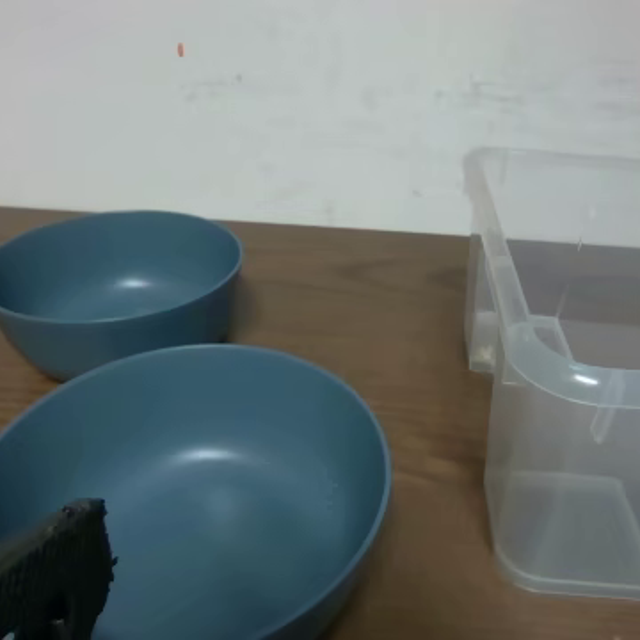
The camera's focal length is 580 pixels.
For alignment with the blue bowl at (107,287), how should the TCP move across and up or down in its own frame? left: 21 centimetres and down: 11 centimetres
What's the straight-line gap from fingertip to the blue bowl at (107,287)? 43 centimetres
